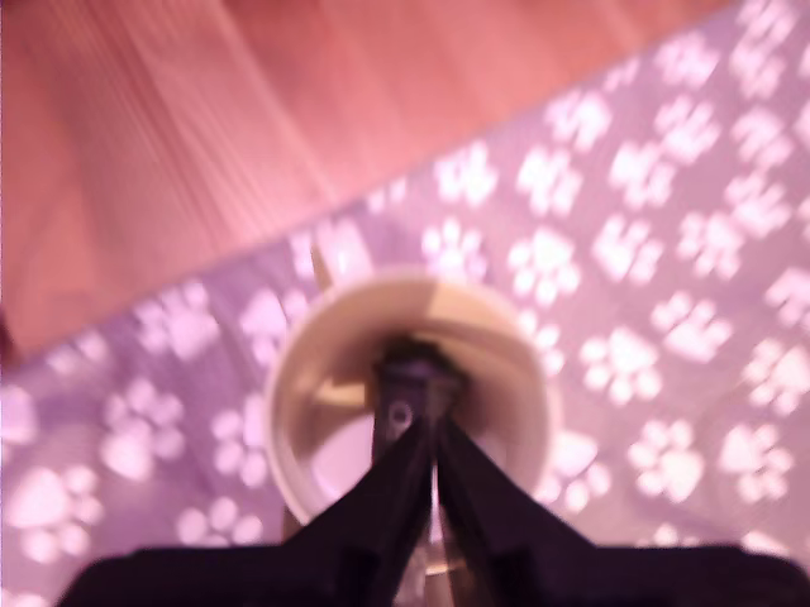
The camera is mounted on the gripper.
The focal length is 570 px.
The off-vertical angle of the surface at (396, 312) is 6 deg.
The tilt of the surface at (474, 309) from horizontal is 81 deg.
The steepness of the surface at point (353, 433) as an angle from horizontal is 3 deg.
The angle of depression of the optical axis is 70 deg.
